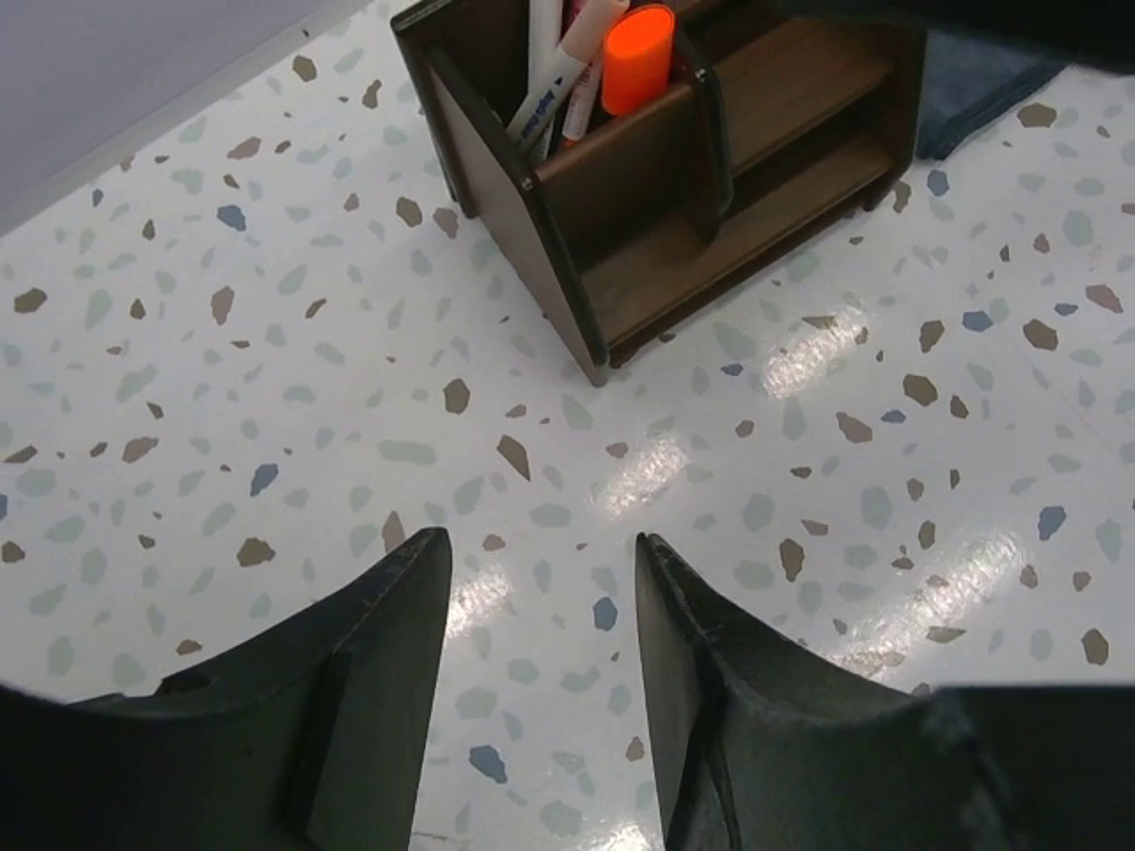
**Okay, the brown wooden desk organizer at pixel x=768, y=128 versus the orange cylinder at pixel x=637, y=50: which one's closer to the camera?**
The orange cylinder is the nearer one.

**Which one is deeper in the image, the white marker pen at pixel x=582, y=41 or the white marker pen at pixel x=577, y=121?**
The white marker pen at pixel x=577, y=121 is further.

